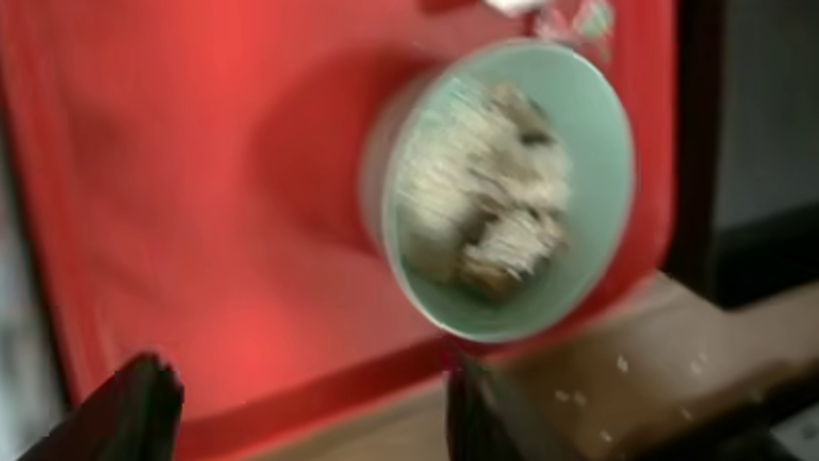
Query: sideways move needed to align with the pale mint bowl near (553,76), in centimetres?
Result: right: 10.1 centimetres
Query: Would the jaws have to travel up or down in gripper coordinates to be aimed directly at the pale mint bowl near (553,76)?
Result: down
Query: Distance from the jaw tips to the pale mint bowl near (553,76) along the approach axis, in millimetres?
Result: roughly 193 millimetres
